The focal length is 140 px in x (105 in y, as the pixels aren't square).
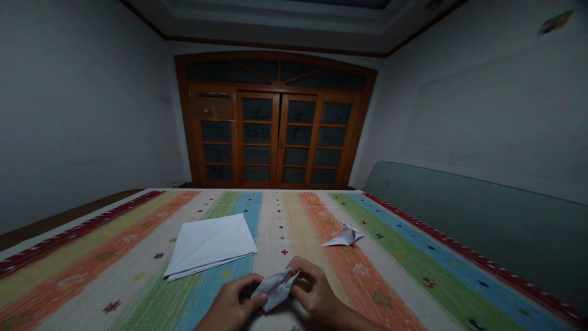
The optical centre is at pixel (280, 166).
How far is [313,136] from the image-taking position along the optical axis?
2.19 meters

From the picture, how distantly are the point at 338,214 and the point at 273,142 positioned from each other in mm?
1777

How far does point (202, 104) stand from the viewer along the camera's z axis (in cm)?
189.3

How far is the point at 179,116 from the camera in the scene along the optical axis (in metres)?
1.97

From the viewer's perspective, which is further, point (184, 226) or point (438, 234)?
point (438, 234)

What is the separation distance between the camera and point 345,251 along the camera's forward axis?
17.41 inches

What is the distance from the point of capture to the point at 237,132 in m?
2.13

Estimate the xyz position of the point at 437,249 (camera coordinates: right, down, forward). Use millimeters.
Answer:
(522, 367, 476)

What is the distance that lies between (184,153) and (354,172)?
2.76 metres

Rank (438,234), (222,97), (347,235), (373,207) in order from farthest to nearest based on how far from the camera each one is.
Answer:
(222,97) → (373,207) → (438,234) → (347,235)

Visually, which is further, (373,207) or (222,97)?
(222,97)

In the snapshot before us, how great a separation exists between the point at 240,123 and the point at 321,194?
180.7cm

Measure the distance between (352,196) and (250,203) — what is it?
1.989ft

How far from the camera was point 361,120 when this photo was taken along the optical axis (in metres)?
2.07

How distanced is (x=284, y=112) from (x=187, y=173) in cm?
201.0

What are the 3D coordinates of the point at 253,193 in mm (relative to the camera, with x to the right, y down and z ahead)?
(-165, 211, 850)

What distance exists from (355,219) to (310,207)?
0.651ft

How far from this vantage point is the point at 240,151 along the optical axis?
2270mm

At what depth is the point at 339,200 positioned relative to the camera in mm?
808

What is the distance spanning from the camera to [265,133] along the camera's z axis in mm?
2172

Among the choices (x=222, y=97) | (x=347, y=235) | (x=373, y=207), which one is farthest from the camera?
(x=222, y=97)

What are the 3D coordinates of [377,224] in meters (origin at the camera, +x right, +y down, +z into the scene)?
(0.400, 0.320, 0.592)
